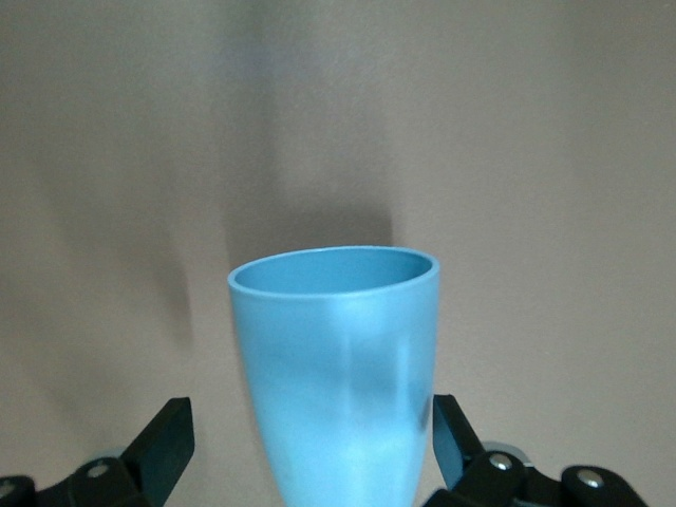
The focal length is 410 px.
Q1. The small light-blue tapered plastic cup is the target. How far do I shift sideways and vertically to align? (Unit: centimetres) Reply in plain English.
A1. You'd go 0.9 centimeters to the right and 4.4 centimeters up.

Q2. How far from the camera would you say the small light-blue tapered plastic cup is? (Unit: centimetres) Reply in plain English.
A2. Approximately 12.2 centimeters.

